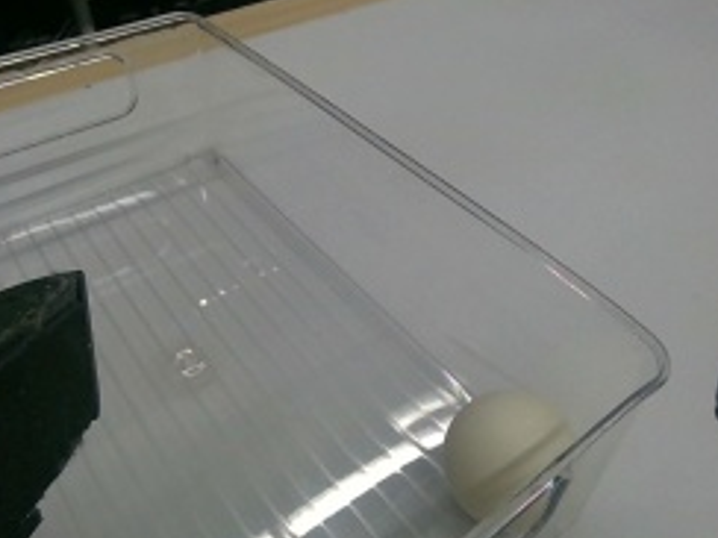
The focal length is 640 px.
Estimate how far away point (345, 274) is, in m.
0.277
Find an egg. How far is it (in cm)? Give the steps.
Location: (507, 436)
Endpoints: (450, 483), (546, 401)
Span in pixels = sqrt((546 - 450)^2 + (483 - 401)^2) = 126 px
True span ≈ 3.6 cm
Distance from the camera = focal length * true span / span in pixels = 640 * 3.6 / 126 = 18.3 cm
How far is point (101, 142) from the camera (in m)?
0.348
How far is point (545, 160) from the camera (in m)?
0.344
